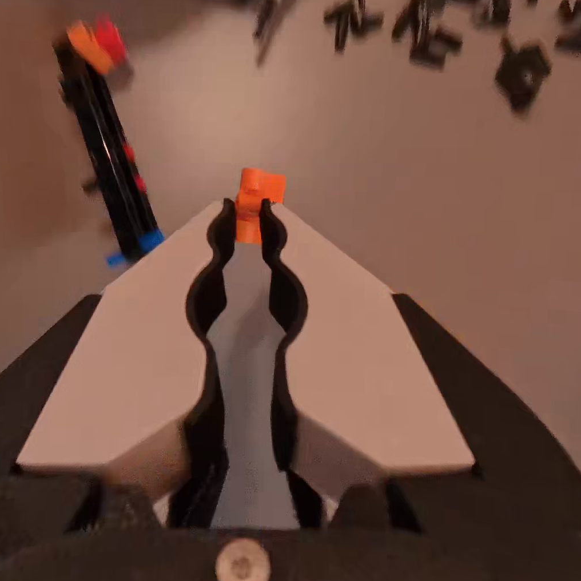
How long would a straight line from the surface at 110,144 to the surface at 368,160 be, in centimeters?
Approximately 11 centimeters.
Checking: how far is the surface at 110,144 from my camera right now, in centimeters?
Roughly 17 centimeters.
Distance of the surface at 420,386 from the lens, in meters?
Depth: 0.08 meters.
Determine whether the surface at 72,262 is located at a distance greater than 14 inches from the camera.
No.
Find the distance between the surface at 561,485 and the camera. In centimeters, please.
Around 7 centimeters.
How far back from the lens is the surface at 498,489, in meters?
The depth is 0.07 meters.
